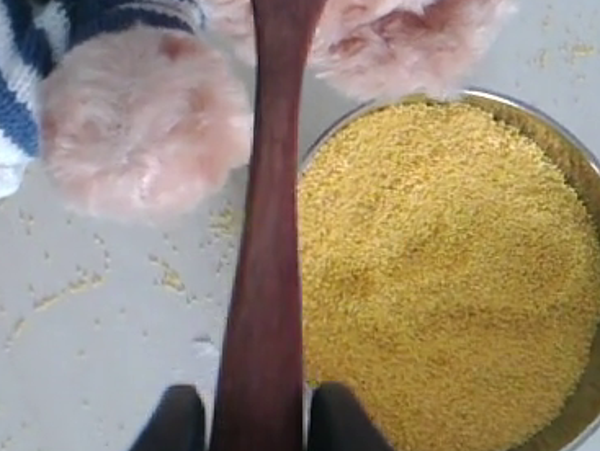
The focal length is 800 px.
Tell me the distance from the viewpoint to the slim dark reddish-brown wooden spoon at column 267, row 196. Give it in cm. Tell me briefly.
Close to 11.0cm.

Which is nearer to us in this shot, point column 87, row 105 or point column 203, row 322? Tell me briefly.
Should be point column 87, row 105.

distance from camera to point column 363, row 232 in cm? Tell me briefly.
Estimated at 30.4cm.

